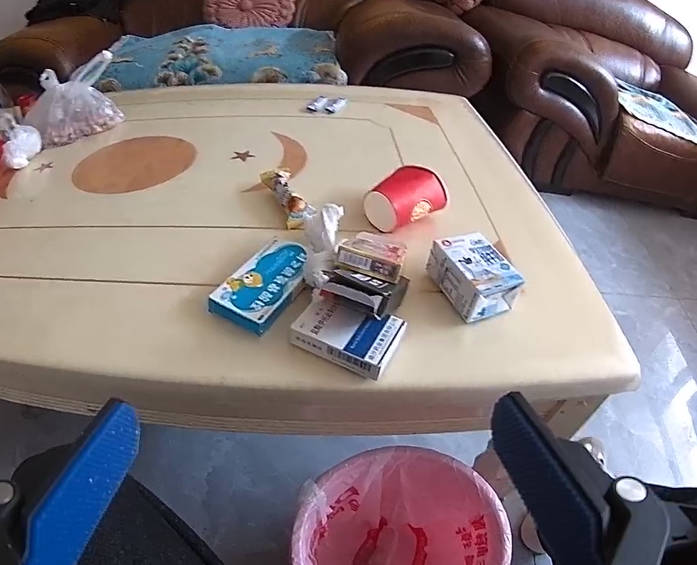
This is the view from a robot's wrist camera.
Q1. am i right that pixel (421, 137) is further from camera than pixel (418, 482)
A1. yes

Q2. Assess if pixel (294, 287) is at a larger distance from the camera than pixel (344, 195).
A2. no

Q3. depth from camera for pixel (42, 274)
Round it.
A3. ~42 cm

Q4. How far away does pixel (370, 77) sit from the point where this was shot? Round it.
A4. ~128 cm

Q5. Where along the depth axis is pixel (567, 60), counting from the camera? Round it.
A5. ~122 cm

